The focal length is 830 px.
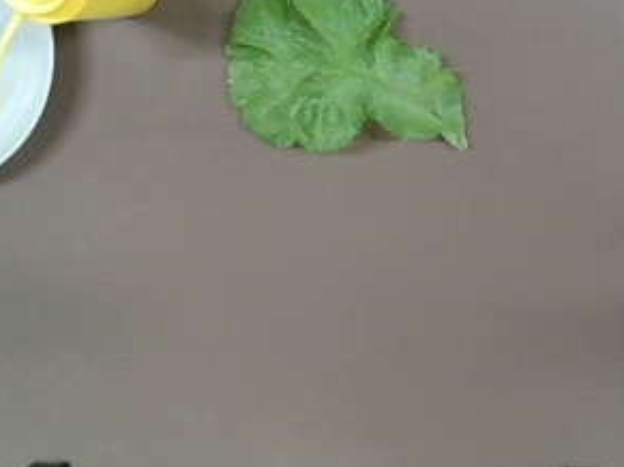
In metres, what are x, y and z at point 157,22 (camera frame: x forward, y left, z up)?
(0.554, 0.102, 0.141)

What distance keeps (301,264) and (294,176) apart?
0.06 meters

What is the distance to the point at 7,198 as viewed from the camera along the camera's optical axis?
60.1cm

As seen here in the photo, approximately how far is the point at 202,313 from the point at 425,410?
17.7 cm

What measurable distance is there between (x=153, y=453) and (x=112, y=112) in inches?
10.17

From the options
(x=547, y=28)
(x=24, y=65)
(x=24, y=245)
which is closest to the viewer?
(x=547, y=28)

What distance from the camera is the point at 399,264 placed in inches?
22.91

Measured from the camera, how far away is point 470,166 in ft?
1.83

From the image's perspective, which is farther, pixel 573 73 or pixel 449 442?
pixel 449 442

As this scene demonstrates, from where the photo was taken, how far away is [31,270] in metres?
0.61

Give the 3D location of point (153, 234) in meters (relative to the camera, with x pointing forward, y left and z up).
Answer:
(0.596, 0.111, 0.000)

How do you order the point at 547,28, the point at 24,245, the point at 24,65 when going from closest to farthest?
the point at 547,28, the point at 24,65, the point at 24,245

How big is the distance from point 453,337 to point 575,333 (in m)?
0.09

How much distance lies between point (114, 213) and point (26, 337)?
0.12m

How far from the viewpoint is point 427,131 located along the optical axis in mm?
540

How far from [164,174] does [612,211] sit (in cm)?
31.0

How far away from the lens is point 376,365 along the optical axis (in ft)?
1.99

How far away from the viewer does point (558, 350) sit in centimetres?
58.7

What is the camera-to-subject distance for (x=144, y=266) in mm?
604

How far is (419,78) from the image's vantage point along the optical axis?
0.54m

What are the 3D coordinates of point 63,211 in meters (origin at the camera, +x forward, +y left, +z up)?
(0.599, 0.174, 0.017)

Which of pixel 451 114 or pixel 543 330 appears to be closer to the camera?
pixel 451 114

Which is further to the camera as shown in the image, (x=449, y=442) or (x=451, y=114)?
(x=449, y=442)
